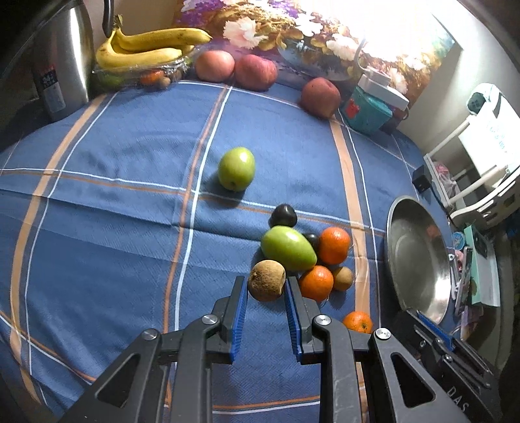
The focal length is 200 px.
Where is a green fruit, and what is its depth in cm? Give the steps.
Pixel: (282, 244)
Edges: (264, 234), (314, 264)
Apparent size = sqrt((314 - 264)^2 + (264 - 234)^2) = 58 px
Physical size: about 5.4 cm
Depth = focal length * physical size / apparent size = 200 * 5.4 / 58 = 18.6 cm
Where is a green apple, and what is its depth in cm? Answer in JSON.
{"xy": [237, 163], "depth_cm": 18.7}
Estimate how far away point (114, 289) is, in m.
0.14
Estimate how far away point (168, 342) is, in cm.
6.3
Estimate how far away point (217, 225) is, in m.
0.19
